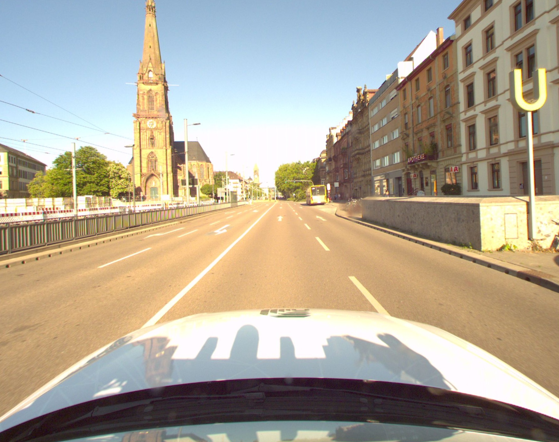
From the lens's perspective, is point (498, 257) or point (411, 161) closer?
point (498, 257)

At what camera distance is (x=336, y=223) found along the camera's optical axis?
58.2 feet

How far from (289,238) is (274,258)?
3.76 meters

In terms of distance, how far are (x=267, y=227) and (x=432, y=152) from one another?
22622 millimetres

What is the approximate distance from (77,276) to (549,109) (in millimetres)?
24201

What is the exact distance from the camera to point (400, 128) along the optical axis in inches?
1538

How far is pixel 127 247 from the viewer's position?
1151 cm

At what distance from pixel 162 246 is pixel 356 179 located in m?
57.8

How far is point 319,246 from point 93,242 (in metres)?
9.39

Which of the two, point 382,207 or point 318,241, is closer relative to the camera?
point 318,241

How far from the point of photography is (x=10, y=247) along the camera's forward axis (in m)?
9.28

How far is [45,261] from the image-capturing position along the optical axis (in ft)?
31.1

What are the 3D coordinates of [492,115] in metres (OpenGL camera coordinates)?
(16.07, 7.89, -22.13)

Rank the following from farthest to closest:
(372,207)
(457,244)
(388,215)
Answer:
(372,207) → (388,215) → (457,244)

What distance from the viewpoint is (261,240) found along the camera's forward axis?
11036mm

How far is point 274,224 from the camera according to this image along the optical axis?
18.0 metres

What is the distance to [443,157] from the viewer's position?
2922 centimetres

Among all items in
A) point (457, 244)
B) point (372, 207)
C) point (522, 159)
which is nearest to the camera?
point (457, 244)

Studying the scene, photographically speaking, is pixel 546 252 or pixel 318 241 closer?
pixel 546 252

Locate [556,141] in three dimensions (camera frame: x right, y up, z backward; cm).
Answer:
(1616, 457, -1722)

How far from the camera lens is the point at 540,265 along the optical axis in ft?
19.5

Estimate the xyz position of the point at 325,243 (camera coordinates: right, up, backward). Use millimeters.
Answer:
(1533, -720, -10289)

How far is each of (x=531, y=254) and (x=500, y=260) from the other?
127 centimetres
